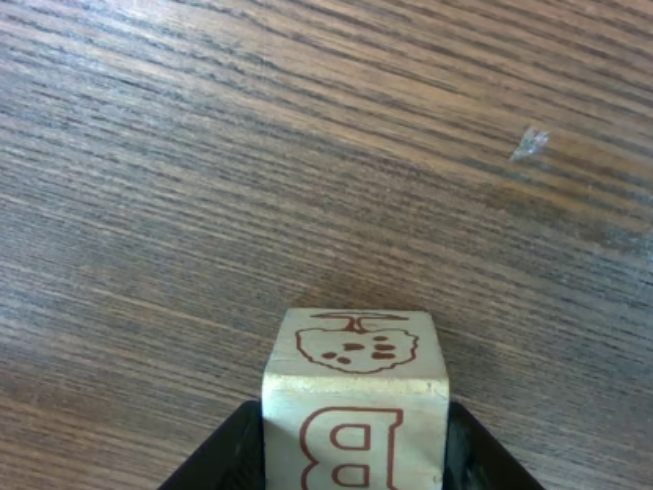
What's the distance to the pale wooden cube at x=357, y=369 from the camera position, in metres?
It's roughly 0.085m from the lens.
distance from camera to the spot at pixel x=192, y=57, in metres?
The camera is 0.097m from the spot at pixel x=192, y=57.
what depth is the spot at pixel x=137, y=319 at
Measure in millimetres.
Estimated at 114mm.
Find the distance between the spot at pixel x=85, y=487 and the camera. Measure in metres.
The spot at pixel x=85, y=487 sits about 0.129m away.
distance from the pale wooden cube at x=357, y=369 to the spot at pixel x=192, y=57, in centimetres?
About 6.5cm apart.
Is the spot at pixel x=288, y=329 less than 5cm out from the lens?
no
